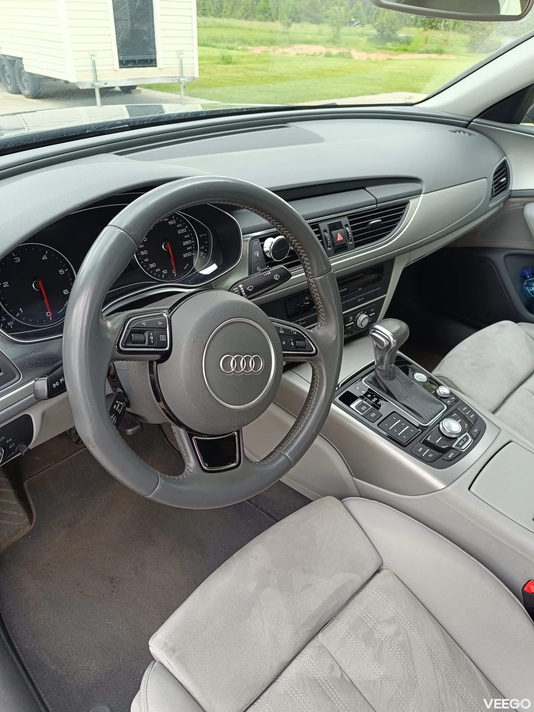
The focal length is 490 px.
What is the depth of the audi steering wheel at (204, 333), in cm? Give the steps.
Opposite edges: (202, 176), (202, 508)
Real size ~ 39.6 cm
Apparent size = 508 - 176 = 332 px
Depth = focal length * real size / apparent size = 490 * 39.6 / 332 = 58.4 cm
